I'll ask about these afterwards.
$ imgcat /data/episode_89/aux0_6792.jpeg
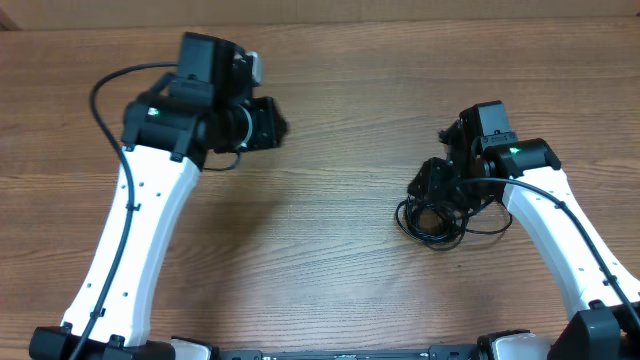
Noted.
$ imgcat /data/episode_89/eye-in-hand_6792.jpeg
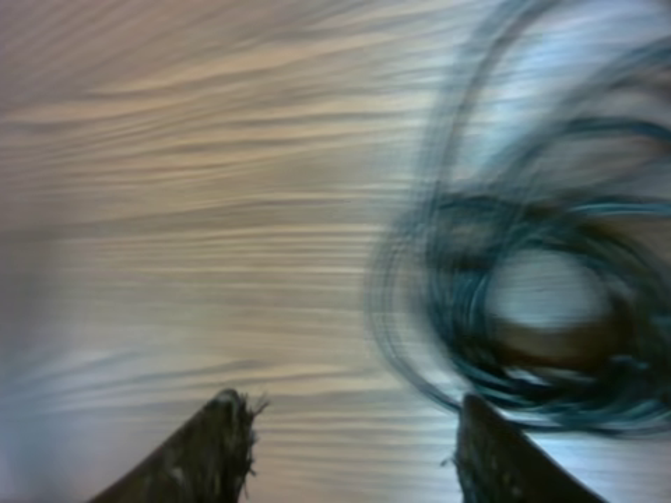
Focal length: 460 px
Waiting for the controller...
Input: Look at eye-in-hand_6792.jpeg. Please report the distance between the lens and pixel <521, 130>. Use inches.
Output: The z-distance from the camera to pixel <521, 130> is 6.8 inches.
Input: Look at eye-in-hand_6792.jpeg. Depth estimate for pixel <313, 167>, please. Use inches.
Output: Pixel <313, 167> sits 8.5 inches from the camera.
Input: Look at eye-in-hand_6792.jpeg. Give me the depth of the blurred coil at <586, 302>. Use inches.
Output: The blurred coil at <586, 302> sits 7.1 inches from the camera.
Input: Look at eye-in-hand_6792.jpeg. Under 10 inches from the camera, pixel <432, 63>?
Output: Yes.
